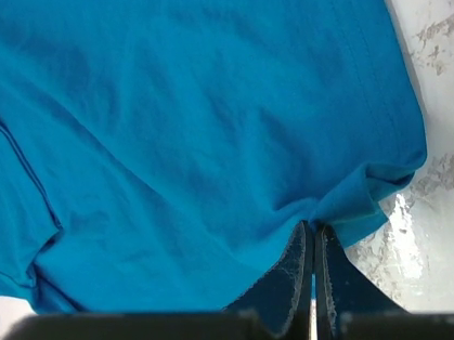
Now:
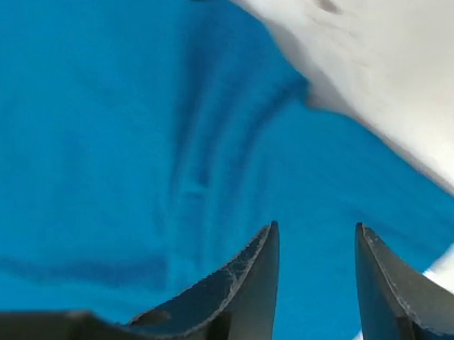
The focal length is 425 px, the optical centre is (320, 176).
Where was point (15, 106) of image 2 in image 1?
out of view
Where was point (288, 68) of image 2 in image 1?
out of view
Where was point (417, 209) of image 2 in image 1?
out of view
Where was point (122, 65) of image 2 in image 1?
out of view
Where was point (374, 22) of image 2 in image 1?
out of view
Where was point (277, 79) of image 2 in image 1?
out of view
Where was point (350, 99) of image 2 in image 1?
out of view
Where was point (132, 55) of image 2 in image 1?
out of view
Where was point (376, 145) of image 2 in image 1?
out of view
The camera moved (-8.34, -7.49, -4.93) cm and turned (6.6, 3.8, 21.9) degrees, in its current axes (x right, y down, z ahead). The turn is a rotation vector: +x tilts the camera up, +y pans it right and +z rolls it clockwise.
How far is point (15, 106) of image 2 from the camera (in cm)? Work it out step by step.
In image 1: out of view, so can't triangulate
Estimated depth ≈ 26.1 cm
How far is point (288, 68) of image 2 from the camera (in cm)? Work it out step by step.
In image 1: out of view, so can't triangulate
Estimated depth ≈ 20.7 cm
